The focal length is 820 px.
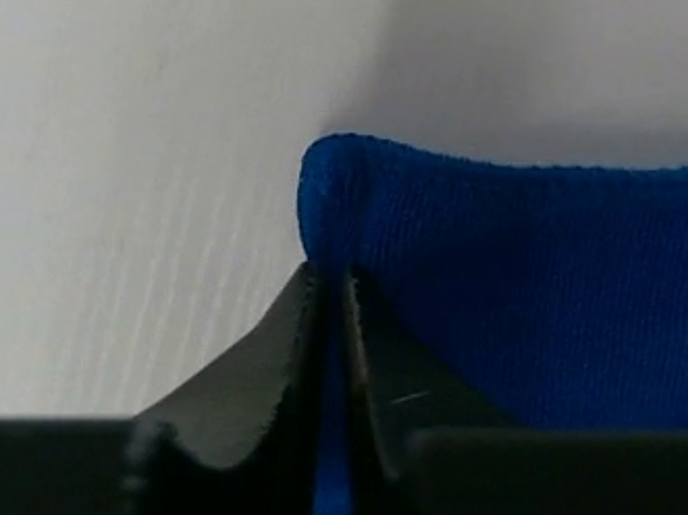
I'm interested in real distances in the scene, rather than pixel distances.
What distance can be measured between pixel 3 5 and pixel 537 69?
0.12 m

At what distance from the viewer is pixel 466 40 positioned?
6.19 inches

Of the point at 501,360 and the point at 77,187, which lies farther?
the point at 77,187

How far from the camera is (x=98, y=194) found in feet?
0.59

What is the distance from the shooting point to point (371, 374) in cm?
9.6

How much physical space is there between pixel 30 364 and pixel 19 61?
6.9 centimetres

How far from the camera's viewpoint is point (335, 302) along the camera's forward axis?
143mm

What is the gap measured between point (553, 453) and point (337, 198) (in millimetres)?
113

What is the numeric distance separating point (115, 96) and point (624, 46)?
0.11 meters

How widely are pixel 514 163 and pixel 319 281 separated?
4.7 cm

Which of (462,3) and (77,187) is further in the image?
(77,187)

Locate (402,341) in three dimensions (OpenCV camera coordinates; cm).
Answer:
(0.7, 1.0, 10.8)

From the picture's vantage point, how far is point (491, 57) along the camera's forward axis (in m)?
0.16

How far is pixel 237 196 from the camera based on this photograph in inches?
6.80

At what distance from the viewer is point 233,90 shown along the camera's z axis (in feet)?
0.56

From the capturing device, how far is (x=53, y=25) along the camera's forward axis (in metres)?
0.18

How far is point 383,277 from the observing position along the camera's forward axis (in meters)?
0.15

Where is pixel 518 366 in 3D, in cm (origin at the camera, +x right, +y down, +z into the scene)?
(3.2, 1.9, 15.2)

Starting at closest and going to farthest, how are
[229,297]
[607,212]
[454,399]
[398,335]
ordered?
1. [454,399]
2. [398,335]
3. [607,212]
4. [229,297]

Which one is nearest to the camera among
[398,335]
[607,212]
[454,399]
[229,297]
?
[454,399]

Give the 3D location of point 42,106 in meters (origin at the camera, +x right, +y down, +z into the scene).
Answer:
(-0.068, -0.034, 0.180)

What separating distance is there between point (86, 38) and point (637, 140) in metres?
0.12

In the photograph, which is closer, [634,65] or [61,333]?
[634,65]
